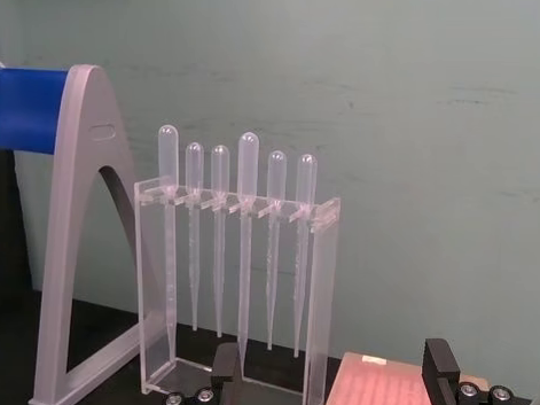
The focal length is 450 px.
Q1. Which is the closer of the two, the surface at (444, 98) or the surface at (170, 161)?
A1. the surface at (170, 161)

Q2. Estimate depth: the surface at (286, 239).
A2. approx. 29.8 inches

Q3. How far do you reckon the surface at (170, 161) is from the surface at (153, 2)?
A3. approx. 20.3 inches

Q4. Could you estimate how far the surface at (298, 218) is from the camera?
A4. approx. 12.6 inches

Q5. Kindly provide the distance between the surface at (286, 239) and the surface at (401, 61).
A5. approx. 13.1 inches

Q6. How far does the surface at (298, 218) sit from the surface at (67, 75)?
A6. approx. 8.7 inches

